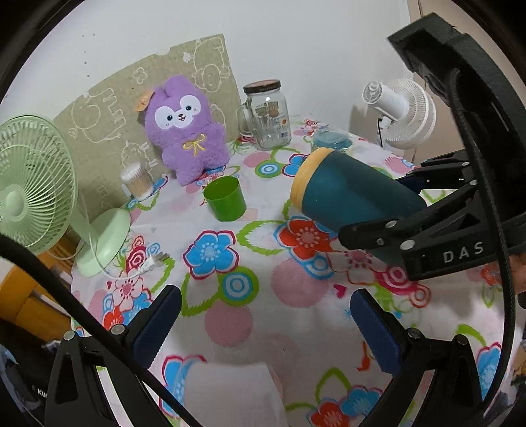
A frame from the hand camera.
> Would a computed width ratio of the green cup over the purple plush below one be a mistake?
no
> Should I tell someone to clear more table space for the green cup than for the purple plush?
no
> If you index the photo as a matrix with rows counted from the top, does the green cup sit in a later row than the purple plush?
yes
